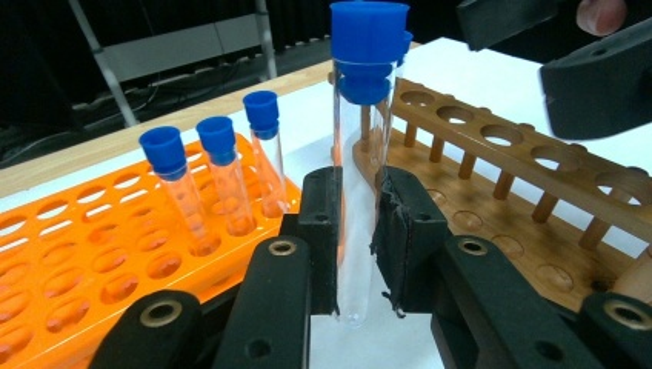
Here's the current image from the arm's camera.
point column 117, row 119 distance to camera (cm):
173
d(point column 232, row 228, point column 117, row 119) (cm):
190
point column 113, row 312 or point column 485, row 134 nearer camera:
point column 113, row 312
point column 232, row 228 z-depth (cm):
18
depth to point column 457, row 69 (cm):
46
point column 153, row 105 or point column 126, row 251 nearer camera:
point column 126, row 251
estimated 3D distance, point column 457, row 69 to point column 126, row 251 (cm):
45
